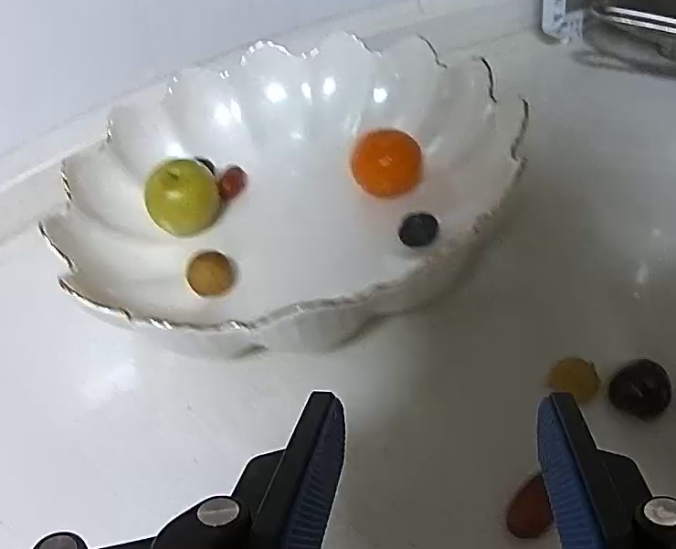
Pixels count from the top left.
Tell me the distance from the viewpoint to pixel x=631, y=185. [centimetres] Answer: around 33.4 centimetres
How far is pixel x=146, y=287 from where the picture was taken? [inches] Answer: around 12.5 inches
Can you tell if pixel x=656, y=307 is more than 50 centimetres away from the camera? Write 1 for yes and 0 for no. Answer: 0
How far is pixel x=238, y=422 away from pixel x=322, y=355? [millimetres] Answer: around 54 millimetres
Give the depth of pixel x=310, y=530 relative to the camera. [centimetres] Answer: around 8.9 centimetres
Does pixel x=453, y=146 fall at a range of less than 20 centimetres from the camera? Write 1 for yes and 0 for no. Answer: 0
